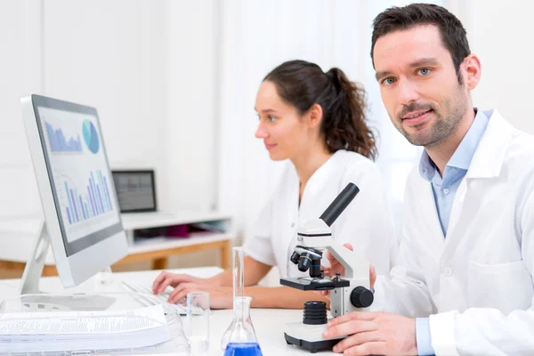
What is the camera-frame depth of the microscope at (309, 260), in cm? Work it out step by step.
Edge pixels: (352, 183), (313, 352)
Physical span across the line of sight ≈ 32.9 cm
Apparent span = √((352 − 313)² + (352 − 183)²) = 173 px
Focal length ≈ 620 px
Depth = focal length × physical span / apparent span = 620 × 32.9 / 173 = 117.9 cm
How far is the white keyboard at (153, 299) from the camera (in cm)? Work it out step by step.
Edge pixels: (122, 284), (201, 310)
Physical span across the line of sight ≈ 20.3 cm
Apparent span = √((201 − 122)² + (310 − 284)²) = 83 px
Depth = focal length × physical span / apparent span = 620 × 20.3 / 83 = 151.6 cm
